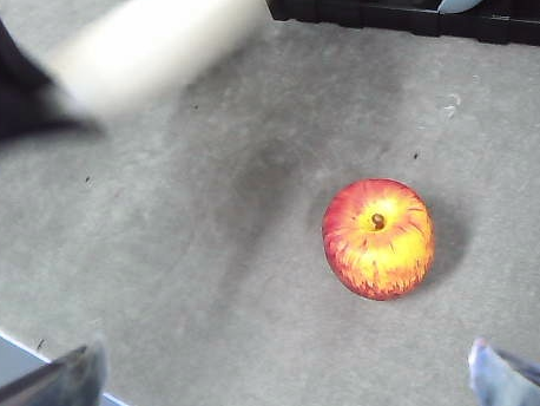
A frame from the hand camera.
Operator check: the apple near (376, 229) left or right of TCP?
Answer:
right
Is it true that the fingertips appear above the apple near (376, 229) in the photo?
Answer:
no
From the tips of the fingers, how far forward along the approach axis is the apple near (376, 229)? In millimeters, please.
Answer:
187
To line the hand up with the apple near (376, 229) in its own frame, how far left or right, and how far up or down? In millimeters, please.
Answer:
right: 50, down: 30
